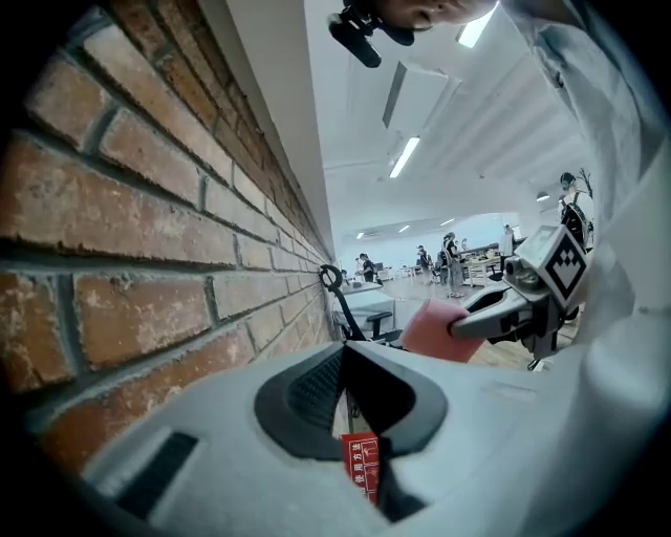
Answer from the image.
Q: If I'm looking through this camera, how far away is the cloth near <435, 330>?
A: Close to 7 in.
Q: Is the spot at <410, 138> in front of the spot at <275, 378>, as seen from the camera? (Y/N)
A: N
Q: How much distance separates the camera from the spot at <303, 128>?
A: It's 12 in away.
Q: Please determine how far apart the spot at <258, 233> and the cloth near <435, 330> are.
A: The distance is about 13 in.
Q: How far is the spot at <403, 178> from me, looking through this camera?
A: About 131 in.
Q: Am I right that the spot at <258, 233> is closer to the camera than the spot at <426, 149>, or not? (Y/N)
A: Y
Q: If I drew a straight line from the spot at <303, 128> to the spot at <275, 378>, how long would it be?
A: Approximately 18 in.
